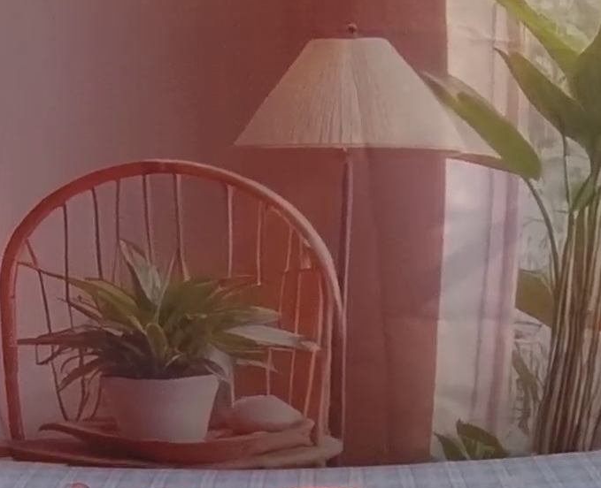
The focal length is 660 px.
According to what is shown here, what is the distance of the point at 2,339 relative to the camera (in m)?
0.75

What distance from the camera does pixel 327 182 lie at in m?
0.72

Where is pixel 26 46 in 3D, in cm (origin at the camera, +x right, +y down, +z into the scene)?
(-30.3, -23.6, 68.3)

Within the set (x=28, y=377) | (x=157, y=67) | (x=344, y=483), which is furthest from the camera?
(x=28, y=377)

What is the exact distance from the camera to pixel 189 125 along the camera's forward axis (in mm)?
704

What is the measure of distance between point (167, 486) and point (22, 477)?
172 millimetres

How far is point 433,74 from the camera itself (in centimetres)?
69.7

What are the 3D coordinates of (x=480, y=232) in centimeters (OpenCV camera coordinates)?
(20.3, -1.7, 73.7)

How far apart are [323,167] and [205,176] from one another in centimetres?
12.7

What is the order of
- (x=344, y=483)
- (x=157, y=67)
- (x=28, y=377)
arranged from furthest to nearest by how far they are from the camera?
(x=28, y=377), (x=157, y=67), (x=344, y=483)

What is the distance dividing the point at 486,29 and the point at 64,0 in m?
0.46

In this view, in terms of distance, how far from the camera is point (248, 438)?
2.561 ft

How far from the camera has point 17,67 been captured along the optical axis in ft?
2.25

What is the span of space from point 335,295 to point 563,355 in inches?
11.61

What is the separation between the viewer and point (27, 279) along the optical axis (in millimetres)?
734

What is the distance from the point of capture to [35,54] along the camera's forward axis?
685 mm

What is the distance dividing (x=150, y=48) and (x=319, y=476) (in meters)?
0.49

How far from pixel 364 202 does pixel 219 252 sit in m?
0.17

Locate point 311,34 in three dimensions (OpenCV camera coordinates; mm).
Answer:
(11, -226, 685)

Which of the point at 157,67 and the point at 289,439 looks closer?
the point at 157,67

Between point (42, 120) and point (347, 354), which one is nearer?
point (42, 120)

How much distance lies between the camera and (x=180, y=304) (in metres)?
0.74

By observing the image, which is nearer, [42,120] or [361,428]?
[42,120]
